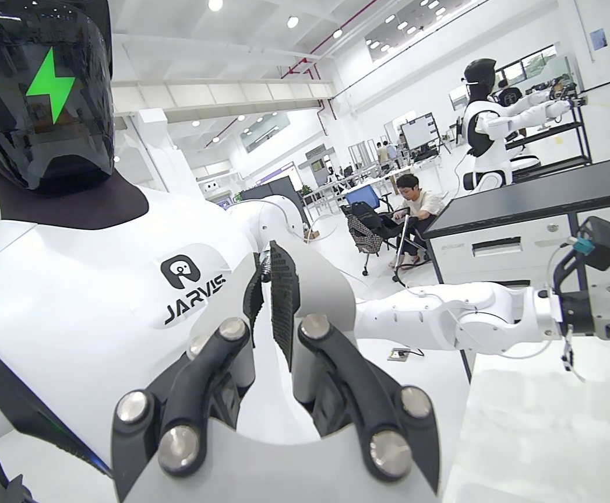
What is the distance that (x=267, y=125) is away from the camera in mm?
5786

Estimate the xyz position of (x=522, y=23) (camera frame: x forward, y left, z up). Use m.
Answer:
(3.572, -2.847, 2.985)

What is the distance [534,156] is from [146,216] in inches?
105.83

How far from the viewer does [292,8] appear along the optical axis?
4040 mm

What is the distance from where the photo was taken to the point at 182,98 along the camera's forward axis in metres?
4.10

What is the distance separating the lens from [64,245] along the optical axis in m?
0.23

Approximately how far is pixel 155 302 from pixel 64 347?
69 mm

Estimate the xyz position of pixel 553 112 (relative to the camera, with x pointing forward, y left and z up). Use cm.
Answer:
(120.9, -107.7, 60.4)

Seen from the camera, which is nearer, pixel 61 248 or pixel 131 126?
pixel 61 248

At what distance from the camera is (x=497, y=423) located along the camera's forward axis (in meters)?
0.45

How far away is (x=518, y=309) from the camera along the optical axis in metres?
0.39

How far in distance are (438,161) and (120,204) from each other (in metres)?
4.40

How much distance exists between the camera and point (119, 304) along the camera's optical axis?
208mm

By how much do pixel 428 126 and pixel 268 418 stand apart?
4.34 metres

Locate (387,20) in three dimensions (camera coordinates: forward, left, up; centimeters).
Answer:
(468.2, -136.3, 385.9)

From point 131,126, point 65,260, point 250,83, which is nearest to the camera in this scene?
point 65,260

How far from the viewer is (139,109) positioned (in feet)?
11.55

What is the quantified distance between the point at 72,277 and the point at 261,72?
605.2 cm

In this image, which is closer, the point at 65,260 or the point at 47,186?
the point at 65,260

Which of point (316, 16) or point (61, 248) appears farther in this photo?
point (316, 16)

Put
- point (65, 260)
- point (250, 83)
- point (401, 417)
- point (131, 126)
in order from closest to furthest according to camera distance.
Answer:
point (401, 417), point (65, 260), point (131, 126), point (250, 83)

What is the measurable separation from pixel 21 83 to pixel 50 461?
10.526 feet

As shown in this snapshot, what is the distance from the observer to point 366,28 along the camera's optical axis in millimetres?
4919
